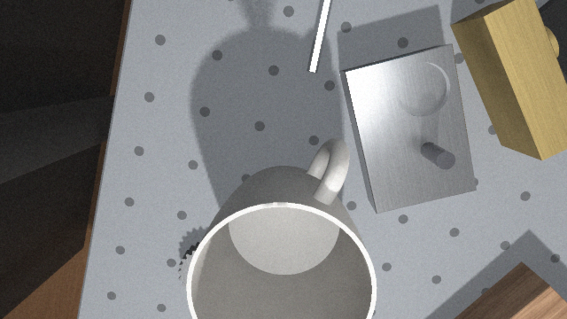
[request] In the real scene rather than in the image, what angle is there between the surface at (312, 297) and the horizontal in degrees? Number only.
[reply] 86
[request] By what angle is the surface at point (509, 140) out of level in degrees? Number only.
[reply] 90
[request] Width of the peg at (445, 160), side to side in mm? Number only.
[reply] 10
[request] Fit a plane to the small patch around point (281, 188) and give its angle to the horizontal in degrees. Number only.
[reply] 89
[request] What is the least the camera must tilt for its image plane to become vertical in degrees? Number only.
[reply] 77
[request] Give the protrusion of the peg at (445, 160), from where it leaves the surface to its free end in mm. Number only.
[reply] 28
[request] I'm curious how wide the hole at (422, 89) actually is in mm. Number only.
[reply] 30
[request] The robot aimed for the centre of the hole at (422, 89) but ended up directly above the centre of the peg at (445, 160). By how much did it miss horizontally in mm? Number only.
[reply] 35
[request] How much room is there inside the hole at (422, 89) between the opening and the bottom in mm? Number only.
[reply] 5
